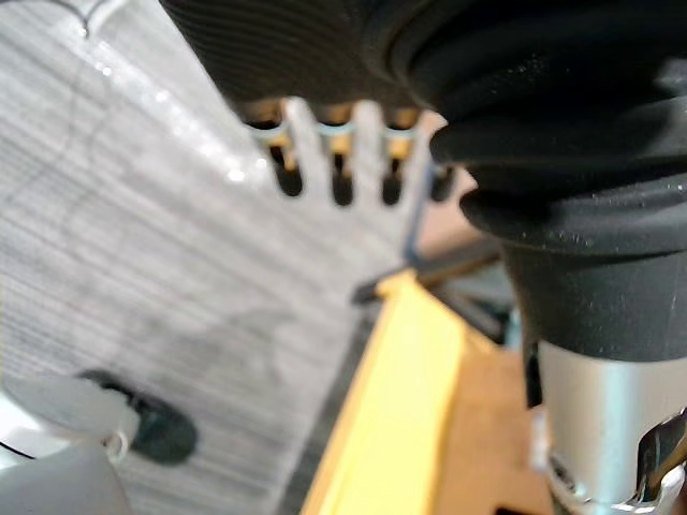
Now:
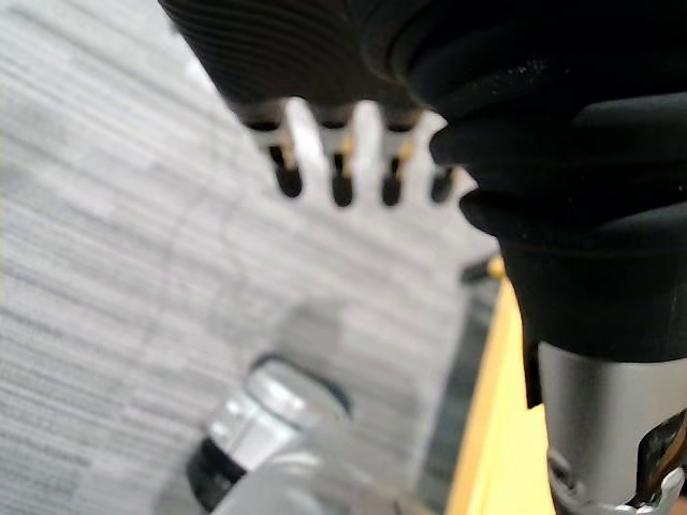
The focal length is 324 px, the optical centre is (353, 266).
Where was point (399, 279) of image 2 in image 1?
[283, 294]
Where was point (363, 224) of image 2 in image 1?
[249, 230]
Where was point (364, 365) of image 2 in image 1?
[225, 387]
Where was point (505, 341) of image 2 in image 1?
[369, 367]
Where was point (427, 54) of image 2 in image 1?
on the gripper
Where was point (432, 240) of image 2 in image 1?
[325, 257]
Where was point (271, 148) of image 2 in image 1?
on the gripper
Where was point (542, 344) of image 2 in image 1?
on the gripper
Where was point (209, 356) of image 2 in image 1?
[10, 368]
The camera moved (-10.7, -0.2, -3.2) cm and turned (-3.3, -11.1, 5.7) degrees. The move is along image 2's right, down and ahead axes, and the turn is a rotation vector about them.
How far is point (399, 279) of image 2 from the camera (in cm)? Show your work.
In image 1: (283, 294)
Lens distortion: small
With the camera's turn undone = (283, 294) rotated by (3.3, 11.1, -5.7) degrees = (349, 278)
Parallax in x = 349 - 399 = -50 px
Pixels from centre = 349 - 353 = -4 px
Depth = (focal length * move right - pixels from centre * move ahead) / parallax = (324 * (-10.7) - (-4) * (-3.2)) / (-50) = (-3466.8 - 12.8) / (-50) = -3479.6 / (-50) = 69.6 cm
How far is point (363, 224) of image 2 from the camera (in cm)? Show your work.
In image 1: (249, 230)
Lens distortion: small
With the camera's turn undone = (249, 230) rotated by (3.3, 11.1, -5.7) degrees = (311, 220)
Parallax in x = 311 - 363 = -52 px
Pixels from centre = 311 - 353 = -42 px
Depth = (focal length * move right - pixels from centre * move ahead) / parallax = (324 * (-10.7) - (-42) * (-3.2)) / (-52) = (-3466.8 - 134.4) / (-52) = -3601.2 / (-52) = 69.3 cm
